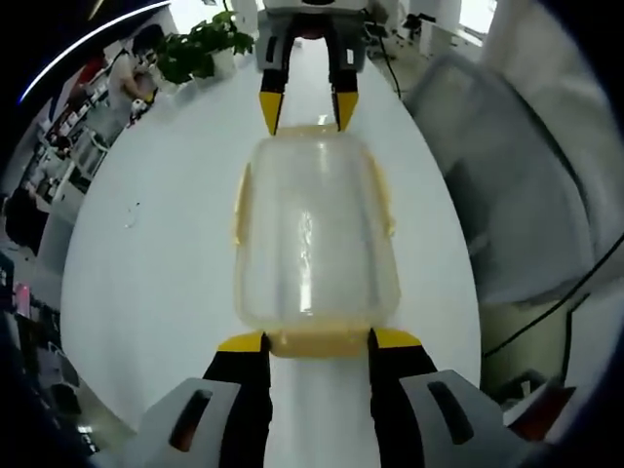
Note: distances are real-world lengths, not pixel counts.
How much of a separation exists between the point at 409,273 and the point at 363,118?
0.293m

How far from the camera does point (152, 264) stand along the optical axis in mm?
266

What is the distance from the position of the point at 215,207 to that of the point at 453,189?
39.0 cm

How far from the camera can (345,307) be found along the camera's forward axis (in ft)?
0.590

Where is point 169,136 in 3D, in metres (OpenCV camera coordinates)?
(-0.410, -0.271, 0.417)

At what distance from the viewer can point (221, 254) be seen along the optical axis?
0.855ft

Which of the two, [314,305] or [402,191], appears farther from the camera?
[402,191]

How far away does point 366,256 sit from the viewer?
19.5 cm

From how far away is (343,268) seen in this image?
0.630ft

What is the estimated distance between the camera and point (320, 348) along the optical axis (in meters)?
0.114

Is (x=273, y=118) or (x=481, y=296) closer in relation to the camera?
(x=273, y=118)

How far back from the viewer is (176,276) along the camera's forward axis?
254 mm

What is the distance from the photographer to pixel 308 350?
114 mm

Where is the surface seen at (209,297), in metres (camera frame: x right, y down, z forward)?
(-0.142, 0.083, 0.238)

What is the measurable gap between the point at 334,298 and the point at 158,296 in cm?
27.4

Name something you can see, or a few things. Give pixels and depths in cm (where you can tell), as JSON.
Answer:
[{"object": "potted plant", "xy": [200, 49]}, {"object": "clear plastic container", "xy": [314, 229]}, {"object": "white table", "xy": [156, 253], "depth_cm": 27.3}, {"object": "grey mesh chair", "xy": [526, 195]}]

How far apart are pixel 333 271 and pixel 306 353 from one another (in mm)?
89

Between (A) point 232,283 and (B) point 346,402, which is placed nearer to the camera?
(B) point 346,402
